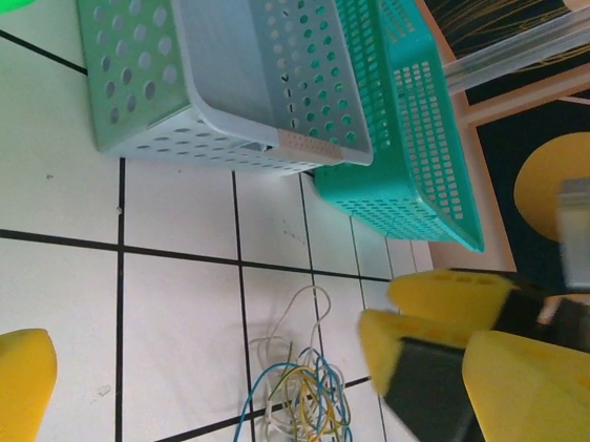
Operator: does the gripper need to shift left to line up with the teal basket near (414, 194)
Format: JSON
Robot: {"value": false}
